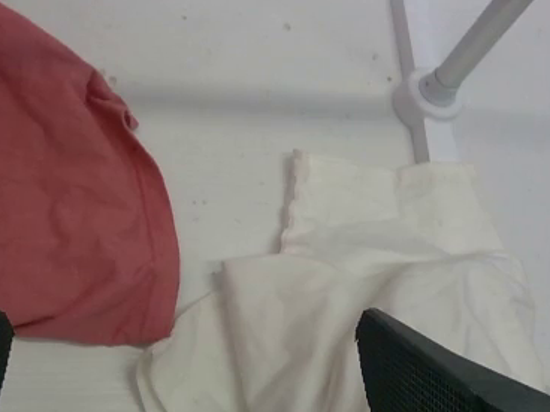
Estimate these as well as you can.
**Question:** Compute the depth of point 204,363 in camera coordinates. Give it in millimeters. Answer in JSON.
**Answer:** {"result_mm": 391}

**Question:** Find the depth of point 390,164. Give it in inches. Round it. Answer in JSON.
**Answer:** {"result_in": 21}

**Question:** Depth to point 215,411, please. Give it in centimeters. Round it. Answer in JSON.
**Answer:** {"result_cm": 38}

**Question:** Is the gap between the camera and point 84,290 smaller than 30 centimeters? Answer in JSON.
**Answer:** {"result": false}

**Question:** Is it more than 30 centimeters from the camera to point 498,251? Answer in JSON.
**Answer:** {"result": true}

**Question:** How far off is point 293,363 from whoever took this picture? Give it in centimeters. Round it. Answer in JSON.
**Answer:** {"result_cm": 38}

